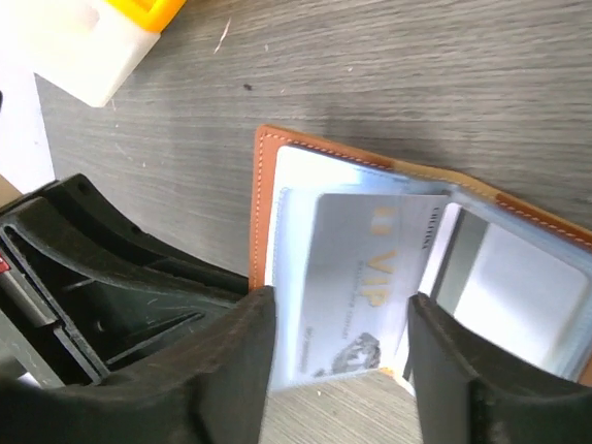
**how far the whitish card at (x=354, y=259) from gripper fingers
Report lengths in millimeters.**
The whitish card at (x=354, y=259) is 16 mm away.

